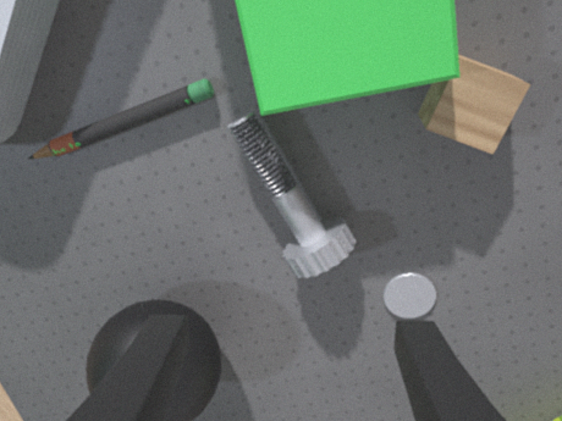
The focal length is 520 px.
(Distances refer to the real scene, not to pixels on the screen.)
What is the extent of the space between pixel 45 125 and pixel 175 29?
0.227 feet

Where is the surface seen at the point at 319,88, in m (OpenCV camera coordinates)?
(0.012, -0.037, 0.161)

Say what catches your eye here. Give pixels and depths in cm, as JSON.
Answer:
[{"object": "ball", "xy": [194, 366], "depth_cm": 20.5}, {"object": "coin", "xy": [409, 294], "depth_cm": 22.7}, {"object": "pen", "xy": [127, 120], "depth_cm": 20.7}, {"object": "bolt", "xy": [293, 205], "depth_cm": 19.8}, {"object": "block", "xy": [350, 26], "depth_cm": 15.3}]

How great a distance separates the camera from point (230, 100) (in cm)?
20.6

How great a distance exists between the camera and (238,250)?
23.1 centimetres

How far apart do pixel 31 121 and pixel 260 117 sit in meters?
0.096

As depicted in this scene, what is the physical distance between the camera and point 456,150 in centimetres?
20.3

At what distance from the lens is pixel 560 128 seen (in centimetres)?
19.5

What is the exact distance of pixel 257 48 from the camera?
0.521 feet

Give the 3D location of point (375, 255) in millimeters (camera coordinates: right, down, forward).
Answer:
(41, 19, 224)

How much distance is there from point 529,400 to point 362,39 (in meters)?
0.190

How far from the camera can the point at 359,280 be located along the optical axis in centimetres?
22.9

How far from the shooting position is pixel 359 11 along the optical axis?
152mm

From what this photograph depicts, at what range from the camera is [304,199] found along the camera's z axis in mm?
201

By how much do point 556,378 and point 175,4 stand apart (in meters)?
0.229
